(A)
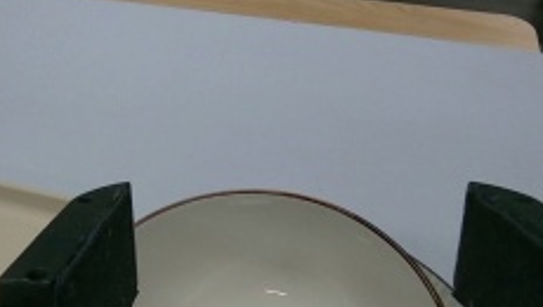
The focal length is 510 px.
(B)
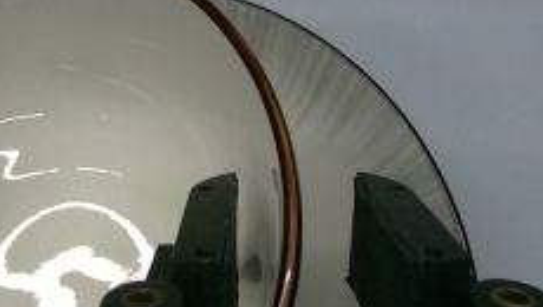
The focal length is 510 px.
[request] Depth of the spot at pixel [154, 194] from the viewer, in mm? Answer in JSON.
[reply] {"value_mm": 132}
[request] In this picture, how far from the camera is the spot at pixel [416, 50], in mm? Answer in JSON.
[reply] {"value_mm": 167}
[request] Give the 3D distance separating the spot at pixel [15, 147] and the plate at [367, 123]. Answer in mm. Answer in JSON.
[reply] {"value_mm": 94}
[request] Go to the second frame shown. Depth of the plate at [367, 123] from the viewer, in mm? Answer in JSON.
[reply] {"value_mm": 127}
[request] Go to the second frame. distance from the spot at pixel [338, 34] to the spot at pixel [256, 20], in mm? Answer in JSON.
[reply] {"value_mm": 40}
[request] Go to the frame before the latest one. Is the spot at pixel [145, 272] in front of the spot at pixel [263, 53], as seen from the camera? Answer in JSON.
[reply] {"value": true}
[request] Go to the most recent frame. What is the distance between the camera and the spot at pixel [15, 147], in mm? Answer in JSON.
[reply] {"value_mm": 137}
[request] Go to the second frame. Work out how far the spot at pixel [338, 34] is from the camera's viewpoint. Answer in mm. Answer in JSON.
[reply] {"value_mm": 171}
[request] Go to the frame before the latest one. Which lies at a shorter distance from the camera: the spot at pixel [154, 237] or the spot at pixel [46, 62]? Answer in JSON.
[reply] {"value": "spot at pixel [154, 237]"}
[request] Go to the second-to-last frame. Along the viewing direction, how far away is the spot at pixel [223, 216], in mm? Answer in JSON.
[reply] {"value_mm": 177}
